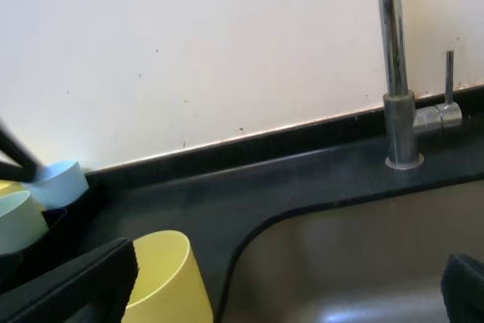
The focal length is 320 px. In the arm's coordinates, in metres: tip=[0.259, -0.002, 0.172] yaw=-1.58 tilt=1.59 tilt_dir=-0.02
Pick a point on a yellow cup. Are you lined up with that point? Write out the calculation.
Yellow cup: pixel (169, 300)
Where the gripper would land, going straight down: below the picture
Error right in the picture ~ -0.116 m
Error up in the picture ~ 0.078 m
Picture right, in the arm's axes = (cos(yaw), sin(yaw)) = (cos(-1.58), sin(-1.58)) = (-0.009, -1.000)
Picture up, in the arm's axes = (-sin(yaw), cos(yaw)) = (1.000, -0.009)
Move = error right * picture right + error up * picture up = -0.116 * (-0.009, -1.000) + 0.078 * (1.000, -0.009) = (0.079, 0.115) m
New position = tip + move = (0.259, -0.002) + (0.079, 0.115) = (0.338, 0.113) m
Distance to move = sqrt(0.079**2 + 0.115**2) = 0.140 m
Lined up (within 0.02 m)? 0.140 >= 0.02, so no
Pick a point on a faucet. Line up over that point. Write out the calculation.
Faucet: pixel (410, 123)
Where the gripper would land, going straight down: below the picture
Error right in the picture ~ 0.123 m
Error up in the picture ~ 0.309 m
Picture right, in the arm's axes = (cos(yaw), sin(yaw)) = (cos(-1.58), sin(-1.58)) = (-0.009, -1.000)
Picture up, in the arm's axes = (-sin(yaw), cos(yaw)) = (1.000, -0.009)
Move = error right * picture right + error up * picture up = 0.123 * (-0.009, -1.000) + 0.309 * (1.000, -0.009) = (0.308, -0.126) m
New position = tip + move = (0.259, -0.002) + (0.308, -0.126) = (0.567, -0.128) m
Distance to move = sqrt(0.308**2 + (-0.126)**2) = 0.333 m
Lined up before the move (within 0.02 m)? 0.333 >= 0.02, so no
